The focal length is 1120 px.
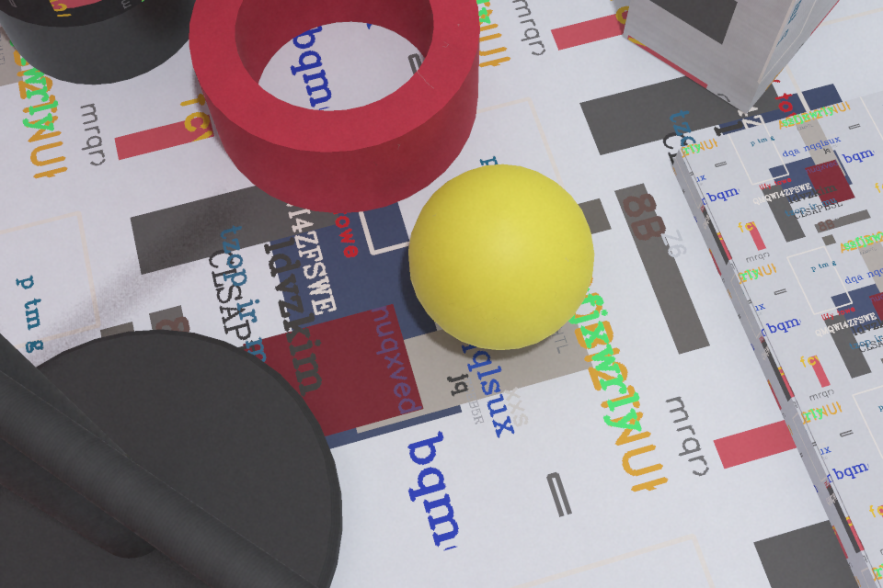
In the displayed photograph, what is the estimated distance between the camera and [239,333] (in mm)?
428

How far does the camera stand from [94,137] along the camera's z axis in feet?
1.521

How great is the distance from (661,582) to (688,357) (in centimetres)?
8.5

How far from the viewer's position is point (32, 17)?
43.4 cm

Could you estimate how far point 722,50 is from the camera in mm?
442

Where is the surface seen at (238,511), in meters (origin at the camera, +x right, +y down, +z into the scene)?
(-0.070, 0.075, 0.387)

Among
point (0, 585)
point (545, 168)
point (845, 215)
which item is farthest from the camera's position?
point (545, 168)

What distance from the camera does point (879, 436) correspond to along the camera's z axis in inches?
15.42

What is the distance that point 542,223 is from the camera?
373 millimetres

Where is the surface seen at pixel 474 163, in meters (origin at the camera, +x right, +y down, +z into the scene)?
(0.013, -0.054, 0.456)

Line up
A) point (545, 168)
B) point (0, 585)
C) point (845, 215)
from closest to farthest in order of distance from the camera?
point (0, 585) < point (845, 215) < point (545, 168)

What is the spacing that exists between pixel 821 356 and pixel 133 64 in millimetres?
299

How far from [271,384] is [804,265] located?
20.3 centimetres

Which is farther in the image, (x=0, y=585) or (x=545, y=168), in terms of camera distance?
(x=545, y=168)

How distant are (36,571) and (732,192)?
0.288 meters

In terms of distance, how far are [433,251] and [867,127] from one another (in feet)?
0.621

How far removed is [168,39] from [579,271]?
0.209 meters

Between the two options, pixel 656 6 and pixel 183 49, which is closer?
pixel 656 6

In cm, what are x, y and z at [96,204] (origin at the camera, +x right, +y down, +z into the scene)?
(-14.0, -3.6, 45.1)

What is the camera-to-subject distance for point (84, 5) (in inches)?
16.83

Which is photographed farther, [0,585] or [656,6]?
[656,6]

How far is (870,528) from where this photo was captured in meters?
0.379

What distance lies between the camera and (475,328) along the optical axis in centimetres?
38.3
